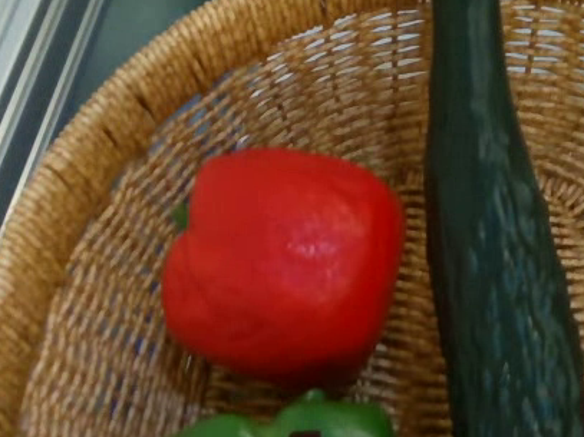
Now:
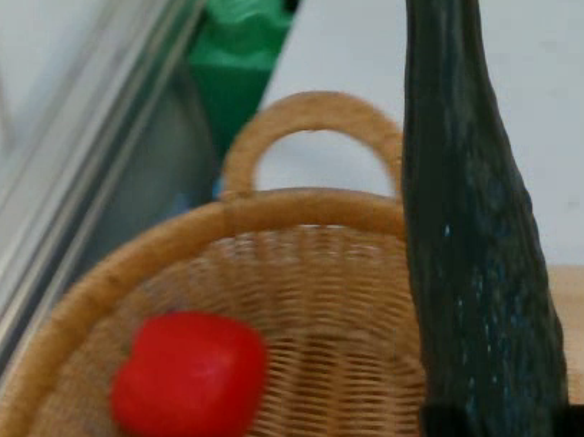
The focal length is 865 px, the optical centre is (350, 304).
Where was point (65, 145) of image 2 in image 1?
out of view
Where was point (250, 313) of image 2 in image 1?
[348, 151]
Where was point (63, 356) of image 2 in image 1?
[73, 230]
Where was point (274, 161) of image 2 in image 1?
out of view
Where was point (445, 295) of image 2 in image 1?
moved
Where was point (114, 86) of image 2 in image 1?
out of view
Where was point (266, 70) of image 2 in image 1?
out of view
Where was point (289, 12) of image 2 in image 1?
out of view
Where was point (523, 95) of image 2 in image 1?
out of view
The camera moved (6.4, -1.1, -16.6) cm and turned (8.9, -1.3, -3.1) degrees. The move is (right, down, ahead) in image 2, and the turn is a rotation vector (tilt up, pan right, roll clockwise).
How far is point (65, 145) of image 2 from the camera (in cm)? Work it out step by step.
Match in image 1: out of view, so can't triangulate
Depth by eye ≈ 64.9 cm
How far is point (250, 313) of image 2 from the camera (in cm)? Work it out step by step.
Match in image 1: (348, 151)
Lens distortion: small
Without the rotation = (348, 151) rotated by (-8.9, 1.3, 3.1) degrees = (372, 287)
Disparity in x = 372 - 250 = 122 px
Pixels from centre = 372 - 350 = 22 px
Depth = (focal length × move right - pixels from centre × move ahead) / disparity = (865 × 6.4 - 22 × (-16.6)) / 122 = (5536 - (-365.2)) / 122 = 5901.2 / 122 = 48.4 cm
